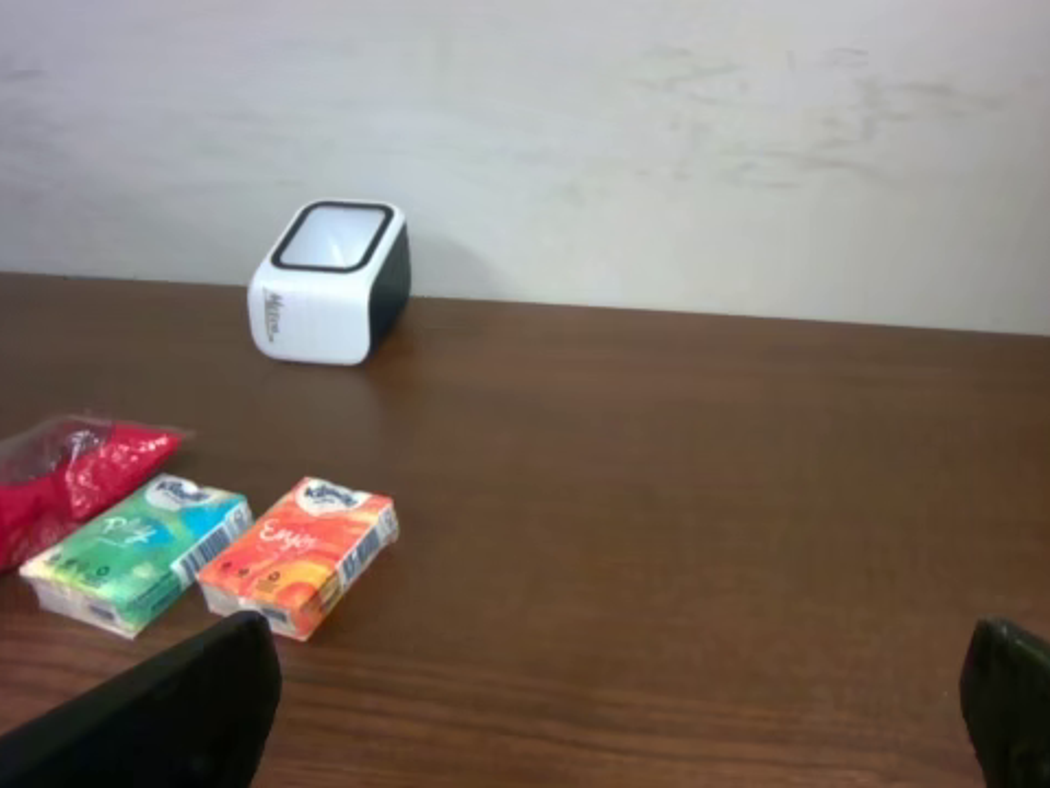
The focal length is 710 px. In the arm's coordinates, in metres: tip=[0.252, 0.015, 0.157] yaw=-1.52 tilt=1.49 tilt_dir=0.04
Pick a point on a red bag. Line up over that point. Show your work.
Red bag: at (27, 489)
Going straight down, the gripper lands: below the picture
Gap right in the picture ≈ -0.284 m
Gap up in the picture ≈ 0.209 m
Picture right, in the arm's axes = (cos(yaw), sin(yaw)) = (cos(-1.52), sin(-1.52)) = (0.051, -0.999)
Picture up, in the arm's axes = (-sin(yaw), cos(yaw)) = (0.999, 0.051)
Move = gap right × picture right + gap up × picture up = -0.284 × (0.051, -0.999) + 0.209 × (0.999, 0.051) = (0.194, 0.294) m
Goal = tip + move = (0.252, 0.015) + (0.194, 0.294) = (0.446, 0.309) m
Length of the move = √(0.194² + 0.294²) = 0.352 m
Lined up before moving (within 0.02 m)? 0.352 ≥ 0.02, so no
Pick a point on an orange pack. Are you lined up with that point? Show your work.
Orange pack: at (296, 561)
Going straight down, the gripper lands: below the picture
Gap right in the picture ≈ -0.133 m
Gap up in the picture ≈ 0.162 m
Picture right, in the arm's axes = (cos(yaw), sin(yaw)) = (cos(-1.52), sin(-1.52)) = (0.051, -0.999)
Picture up, in the arm's axes = (-sin(yaw), cos(yaw)) = (0.999, 0.051)
Move = gap right × picture right + gap up × picture up = -0.133 × (0.051, -0.999) + 0.162 × (0.999, 0.051) = (0.155, 0.141) m
Goal = tip + move = (0.252, 0.015) + (0.155, 0.141) = (0.407, 0.156) m
Length of the move = √(0.155² + 0.141²) = 0.210 m
Lined up (within 0.02 m)? 0.210 ≥ 0.02, so no
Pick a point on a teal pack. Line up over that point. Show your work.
Teal pack: at (114, 572)
Going straight down, the gripper lands: below the picture
Gap right in the picture ≈ -0.210 m
Gap up in the picture ≈ 0.158 m
Picture right, in the arm's axes = (cos(yaw), sin(yaw)) = (cos(-1.52), sin(-1.52)) = (0.051, -0.999)
Picture up, in the arm's axes = (-sin(yaw), cos(yaw)) = (0.999, 0.051)
Move = gap right × picture right + gap up × picture up = -0.210 × (0.051, -0.999) + 0.158 × (0.999, 0.051) = (0.147, 0.218) m
Goal = tip + move = (0.252, 0.015) + (0.147, 0.218) = (0.399, 0.233) m
Length of the move = √(0.147² + 0.218²) = 0.263 m
Lined up before moving (within 0.02 m)? 0.263 ≥ 0.02, so no
